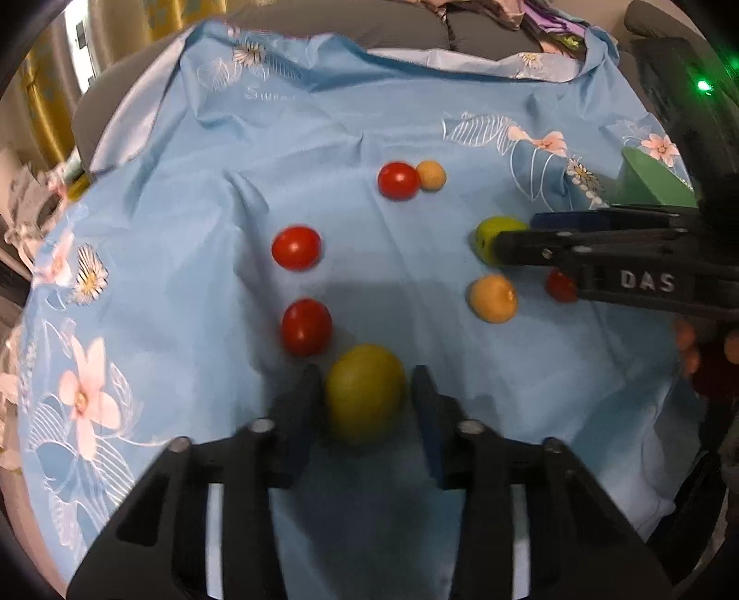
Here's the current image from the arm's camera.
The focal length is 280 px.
measured depth of the blue floral cloth at pixel 221,151: 24.8 cm
line length the yellow-green fruit at pixel 366,393 to pixel 208,446: 5.8 cm
the yellow-green fruit at pixel 366,393 vs pixel 222,360 nearer: the yellow-green fruit at pixel 366,393
